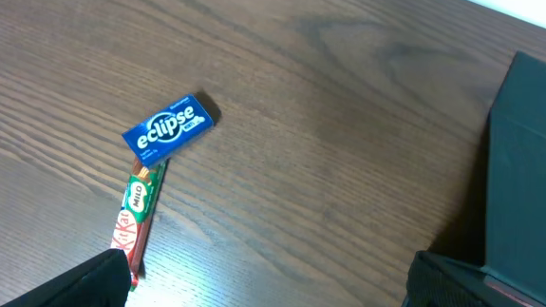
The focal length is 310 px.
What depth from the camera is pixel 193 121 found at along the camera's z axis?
29.6 cm

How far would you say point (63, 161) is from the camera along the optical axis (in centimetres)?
31.5

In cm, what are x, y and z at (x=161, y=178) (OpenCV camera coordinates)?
(-11.3, 2.5, 31.0)

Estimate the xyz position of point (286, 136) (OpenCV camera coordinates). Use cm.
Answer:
(1.4, -1.8, 32.4)

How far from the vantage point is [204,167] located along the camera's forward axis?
317mm

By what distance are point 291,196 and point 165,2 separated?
25.6 centimetres

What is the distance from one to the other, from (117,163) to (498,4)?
0.452m

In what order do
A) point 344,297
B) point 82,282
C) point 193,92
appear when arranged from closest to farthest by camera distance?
point 82,282
point 344,297
point 193,92

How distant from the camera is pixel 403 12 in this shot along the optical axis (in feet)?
1.137

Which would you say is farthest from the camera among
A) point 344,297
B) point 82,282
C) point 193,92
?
point 193,92

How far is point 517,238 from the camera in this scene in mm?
247

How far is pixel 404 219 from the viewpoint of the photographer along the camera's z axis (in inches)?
12.34

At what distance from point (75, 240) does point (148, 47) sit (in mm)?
217

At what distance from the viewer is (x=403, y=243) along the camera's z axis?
31.0cm

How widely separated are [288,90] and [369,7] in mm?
134

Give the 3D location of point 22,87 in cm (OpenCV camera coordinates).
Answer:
(-27.2, -7.1, 32.6)

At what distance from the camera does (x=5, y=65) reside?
329 millimetres

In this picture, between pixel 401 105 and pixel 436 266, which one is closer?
pixel 436 266

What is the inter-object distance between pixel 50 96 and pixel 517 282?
458mm

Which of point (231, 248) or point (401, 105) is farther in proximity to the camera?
point (401, 105)

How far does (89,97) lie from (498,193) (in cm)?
40.8

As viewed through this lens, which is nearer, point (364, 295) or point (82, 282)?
point (82, 282)

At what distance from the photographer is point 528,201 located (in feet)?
0.892
